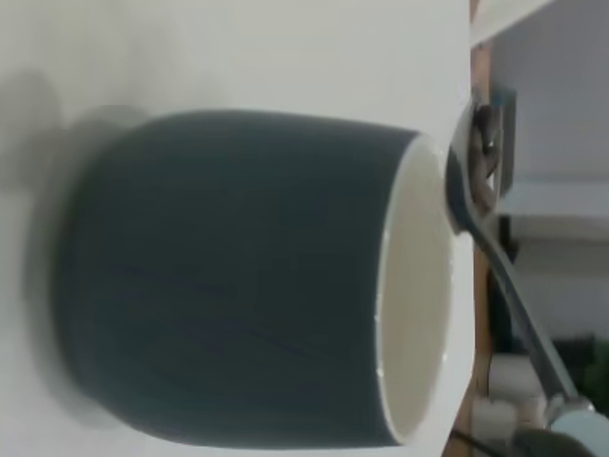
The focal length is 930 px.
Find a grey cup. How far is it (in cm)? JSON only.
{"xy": [238, 299], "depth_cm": 22.3}
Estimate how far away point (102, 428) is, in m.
0.281
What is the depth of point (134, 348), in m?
0.239
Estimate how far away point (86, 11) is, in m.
0.260
